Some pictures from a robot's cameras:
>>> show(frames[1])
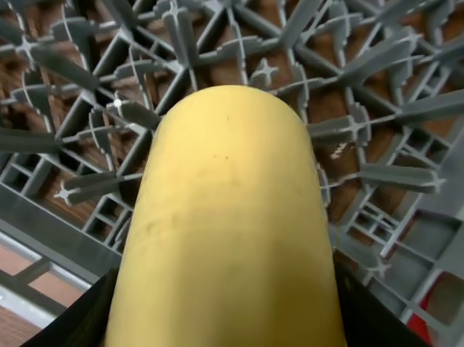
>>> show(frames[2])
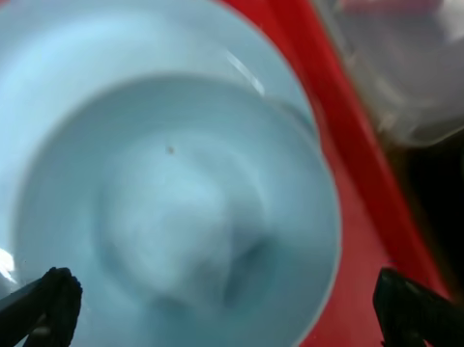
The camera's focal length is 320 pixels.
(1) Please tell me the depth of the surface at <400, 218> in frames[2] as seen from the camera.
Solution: 0.174 metres.
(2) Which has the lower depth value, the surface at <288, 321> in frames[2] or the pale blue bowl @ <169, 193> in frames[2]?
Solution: The surface at <288, 321> in frames[2].
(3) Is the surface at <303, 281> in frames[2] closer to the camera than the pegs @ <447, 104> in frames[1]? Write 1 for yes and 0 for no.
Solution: 1
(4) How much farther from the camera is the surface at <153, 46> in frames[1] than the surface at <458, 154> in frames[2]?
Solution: 0.059 metres.
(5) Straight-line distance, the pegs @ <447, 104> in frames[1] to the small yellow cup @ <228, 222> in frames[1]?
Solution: 0.172 metres.
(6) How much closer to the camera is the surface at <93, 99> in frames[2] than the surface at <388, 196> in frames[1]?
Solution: 0.099 metres.
